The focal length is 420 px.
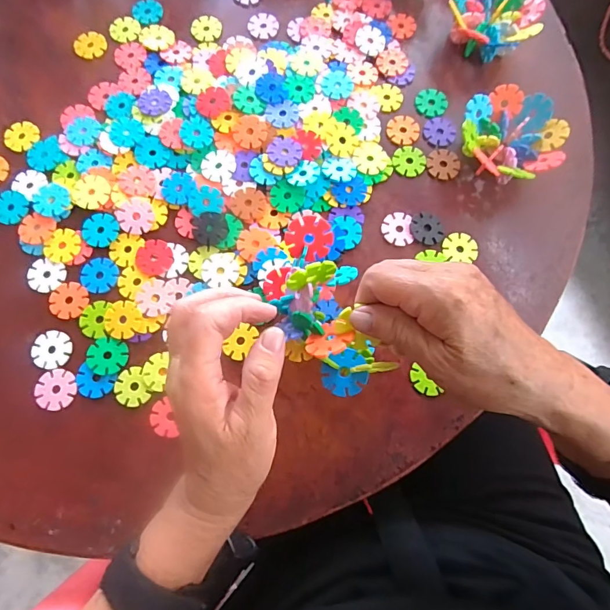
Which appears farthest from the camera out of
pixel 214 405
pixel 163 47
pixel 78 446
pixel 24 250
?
pixel 163 47

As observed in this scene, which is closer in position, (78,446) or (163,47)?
(78,446)

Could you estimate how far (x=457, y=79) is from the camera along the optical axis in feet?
1.413

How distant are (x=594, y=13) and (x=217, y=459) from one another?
108.3 cm

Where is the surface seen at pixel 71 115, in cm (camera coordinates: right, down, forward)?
(-22.4, -18.2, 40.1)

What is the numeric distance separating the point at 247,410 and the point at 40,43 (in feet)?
1.462

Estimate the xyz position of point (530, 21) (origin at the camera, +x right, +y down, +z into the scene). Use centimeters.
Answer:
(21.6, -27.2, 40.0)

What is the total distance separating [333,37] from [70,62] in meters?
0.266

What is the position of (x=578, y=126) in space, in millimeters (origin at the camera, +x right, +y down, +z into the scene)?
(259, -169, 395)

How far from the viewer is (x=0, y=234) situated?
370 mm

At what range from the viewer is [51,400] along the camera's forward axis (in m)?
0.333

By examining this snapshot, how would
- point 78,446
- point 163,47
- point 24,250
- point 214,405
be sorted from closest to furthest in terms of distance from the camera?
point 214,405
point 78,446
point 24,250
point 163,47

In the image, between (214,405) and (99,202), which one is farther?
(99,202)

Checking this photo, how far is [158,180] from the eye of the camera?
0.383 metres

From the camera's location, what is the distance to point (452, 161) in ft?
1.300

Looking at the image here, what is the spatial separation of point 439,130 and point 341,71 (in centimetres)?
11.2

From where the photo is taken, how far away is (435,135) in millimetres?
404

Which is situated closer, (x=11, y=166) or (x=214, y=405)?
(x=214, y=405)

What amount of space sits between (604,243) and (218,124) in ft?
3.087

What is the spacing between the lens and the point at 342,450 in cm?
32.8

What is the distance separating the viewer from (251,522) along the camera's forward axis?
306mm

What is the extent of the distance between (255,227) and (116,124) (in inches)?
6.54

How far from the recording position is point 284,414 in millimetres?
335
